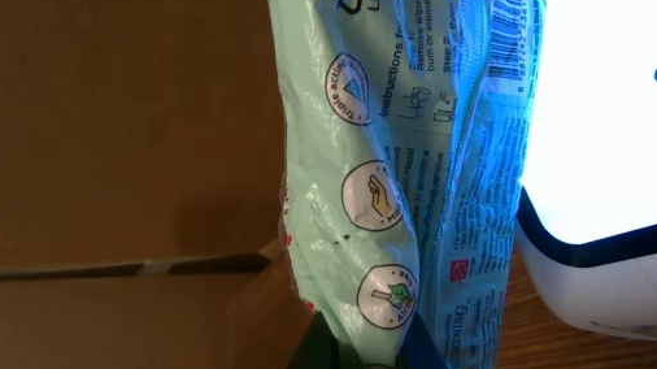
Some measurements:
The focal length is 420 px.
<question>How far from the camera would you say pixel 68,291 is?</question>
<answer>69.8 cm.</answer>
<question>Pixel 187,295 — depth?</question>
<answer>77.0 cm.</answer>
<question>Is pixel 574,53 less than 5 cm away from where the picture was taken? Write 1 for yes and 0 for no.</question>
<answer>0</answer>
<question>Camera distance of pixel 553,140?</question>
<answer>11.6 cm.</answer>
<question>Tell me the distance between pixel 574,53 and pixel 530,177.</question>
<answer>3.7 cm.</answer>
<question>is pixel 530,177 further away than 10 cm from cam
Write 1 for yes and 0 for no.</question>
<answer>1</answer>
